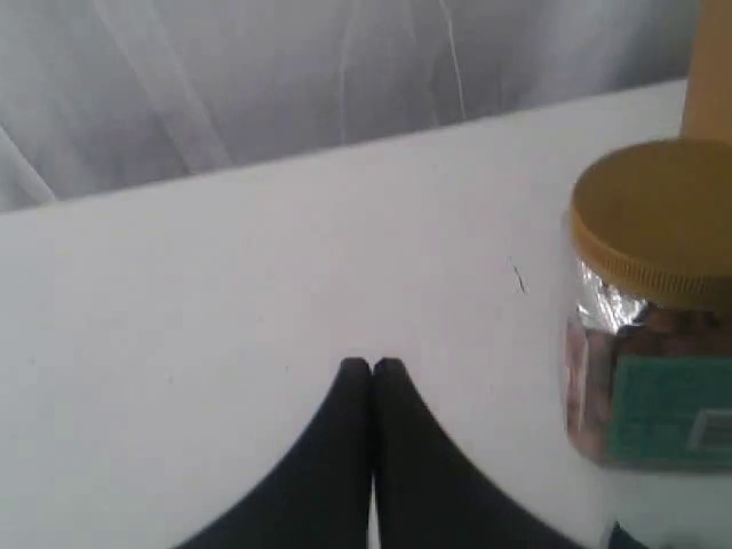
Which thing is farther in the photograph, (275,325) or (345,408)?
(275,325)

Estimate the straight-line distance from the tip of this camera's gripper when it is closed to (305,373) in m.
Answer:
0.283

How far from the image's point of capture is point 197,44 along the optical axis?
1.995 ft

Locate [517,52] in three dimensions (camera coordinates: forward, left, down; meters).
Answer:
(0.616, -0.167, -0.214)

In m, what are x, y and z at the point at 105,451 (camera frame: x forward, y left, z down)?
(0.377, 0.171, 0.134)

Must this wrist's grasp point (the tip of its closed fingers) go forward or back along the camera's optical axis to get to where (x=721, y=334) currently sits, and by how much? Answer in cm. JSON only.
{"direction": "forward", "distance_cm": 9.2}

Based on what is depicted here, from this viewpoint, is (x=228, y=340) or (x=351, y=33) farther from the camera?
(x=351, y=33)

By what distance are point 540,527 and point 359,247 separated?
16.95 inches

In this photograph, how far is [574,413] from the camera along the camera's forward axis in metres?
0.294

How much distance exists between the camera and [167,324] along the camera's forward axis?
46.4 cm

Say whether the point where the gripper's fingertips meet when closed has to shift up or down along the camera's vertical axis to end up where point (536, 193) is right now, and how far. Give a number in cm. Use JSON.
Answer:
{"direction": "up", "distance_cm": 8.0}

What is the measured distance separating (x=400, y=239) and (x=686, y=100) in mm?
243

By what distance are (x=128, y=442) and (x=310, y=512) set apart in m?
0.362

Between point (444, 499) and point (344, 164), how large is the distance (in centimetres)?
55.3

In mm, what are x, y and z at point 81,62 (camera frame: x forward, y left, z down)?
(615, 305, -202)

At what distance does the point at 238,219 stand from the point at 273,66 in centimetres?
17.9

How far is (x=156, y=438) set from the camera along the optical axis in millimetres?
378

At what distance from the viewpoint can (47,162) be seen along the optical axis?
688 mm

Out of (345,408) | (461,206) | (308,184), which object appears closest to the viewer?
(345,408)

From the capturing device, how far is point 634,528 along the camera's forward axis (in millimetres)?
277

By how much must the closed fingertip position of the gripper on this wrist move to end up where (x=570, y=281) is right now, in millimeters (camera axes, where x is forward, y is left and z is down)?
(133, -90, -17)

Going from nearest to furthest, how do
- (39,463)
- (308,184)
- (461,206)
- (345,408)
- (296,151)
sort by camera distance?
(345,408)
(39,463)
(461,206)
(308,184)
(296,151)

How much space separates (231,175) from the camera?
64.0 centimetres

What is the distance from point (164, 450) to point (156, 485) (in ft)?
0.080

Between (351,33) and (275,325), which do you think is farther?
(351,33)

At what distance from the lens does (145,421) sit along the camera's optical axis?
39.0 cm

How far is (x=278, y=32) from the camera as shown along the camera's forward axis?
59.6 centimetres
